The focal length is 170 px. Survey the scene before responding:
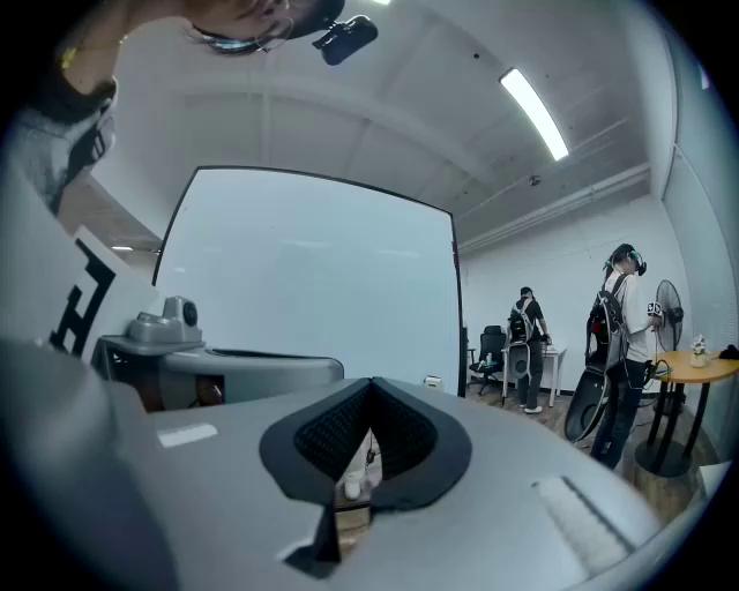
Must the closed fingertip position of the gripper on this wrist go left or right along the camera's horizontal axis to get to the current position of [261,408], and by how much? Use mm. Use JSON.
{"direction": "left", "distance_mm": 43}

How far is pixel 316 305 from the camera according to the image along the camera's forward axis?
0.614 metres

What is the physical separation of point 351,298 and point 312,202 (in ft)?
1.465

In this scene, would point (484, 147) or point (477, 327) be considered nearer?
point (484, 147)

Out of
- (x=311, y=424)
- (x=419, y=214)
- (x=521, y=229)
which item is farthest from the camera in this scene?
(x=521, y=229)

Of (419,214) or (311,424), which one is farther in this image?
(419,214)

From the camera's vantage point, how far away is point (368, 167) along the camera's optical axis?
113.59 inches

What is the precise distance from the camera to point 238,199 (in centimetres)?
57.4

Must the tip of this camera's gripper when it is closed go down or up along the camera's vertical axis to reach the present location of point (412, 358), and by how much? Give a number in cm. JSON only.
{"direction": "down", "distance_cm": 21.5}

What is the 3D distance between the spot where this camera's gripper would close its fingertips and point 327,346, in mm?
533

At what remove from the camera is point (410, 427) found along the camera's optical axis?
0.237 feet

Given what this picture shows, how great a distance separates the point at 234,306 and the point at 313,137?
10.554ft

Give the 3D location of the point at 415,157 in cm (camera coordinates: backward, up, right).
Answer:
(-258.4, 242.2, 75.6)

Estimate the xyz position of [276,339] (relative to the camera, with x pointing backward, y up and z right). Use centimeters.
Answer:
(-54.5, -15.6, -32.8)

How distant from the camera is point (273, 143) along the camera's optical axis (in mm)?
2246

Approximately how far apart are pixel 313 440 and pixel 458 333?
0.867 m

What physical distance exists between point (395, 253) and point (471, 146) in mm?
3050

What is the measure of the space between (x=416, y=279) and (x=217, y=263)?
0.808 metres

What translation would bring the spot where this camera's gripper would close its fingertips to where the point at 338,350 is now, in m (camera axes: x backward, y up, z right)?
(-0.502, -0.150, -0.114)

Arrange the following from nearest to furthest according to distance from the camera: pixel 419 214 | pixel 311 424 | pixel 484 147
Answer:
pixel 311 424
pixel 419 214
pixel 484 147

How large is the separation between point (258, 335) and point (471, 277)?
14.947 ft

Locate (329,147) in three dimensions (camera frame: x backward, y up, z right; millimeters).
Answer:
(-2450, 2545, -737)

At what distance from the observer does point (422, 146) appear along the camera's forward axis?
2349 millimetres

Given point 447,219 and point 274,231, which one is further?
point 447,219

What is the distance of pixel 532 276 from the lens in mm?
2636

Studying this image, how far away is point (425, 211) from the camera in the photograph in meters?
0.863

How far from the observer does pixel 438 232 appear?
86.0cm
